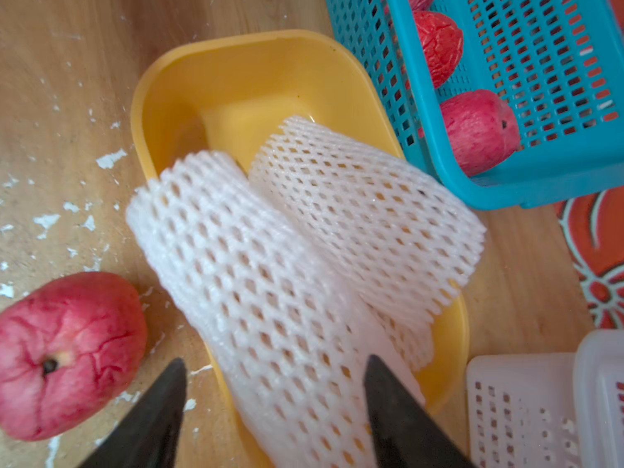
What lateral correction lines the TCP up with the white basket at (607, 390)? 7.6 inches to the right.
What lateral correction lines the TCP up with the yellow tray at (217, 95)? 1.9 inches to the left.
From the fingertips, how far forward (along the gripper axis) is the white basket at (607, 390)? 1.7 inches.
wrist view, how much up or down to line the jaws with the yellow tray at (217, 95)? 2.7 inches up.
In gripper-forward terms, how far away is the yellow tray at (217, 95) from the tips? 6.5 inches.
